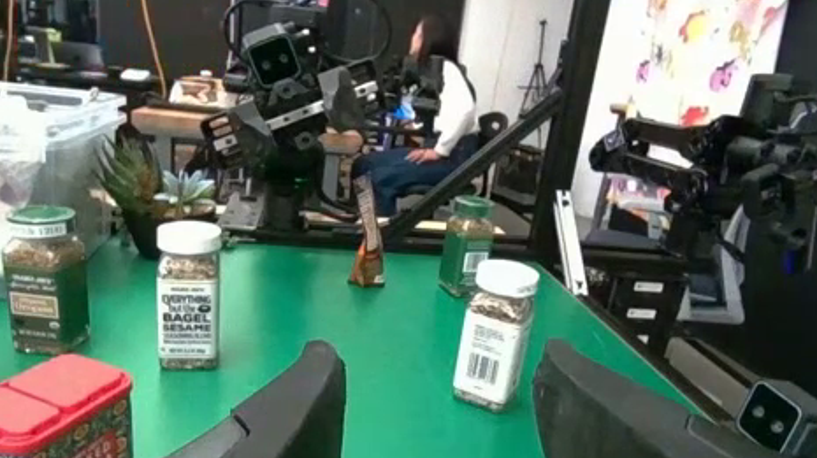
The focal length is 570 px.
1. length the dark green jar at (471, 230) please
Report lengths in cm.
11.5
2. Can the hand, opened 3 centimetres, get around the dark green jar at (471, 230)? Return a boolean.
false
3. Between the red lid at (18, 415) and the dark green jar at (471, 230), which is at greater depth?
dark green jar
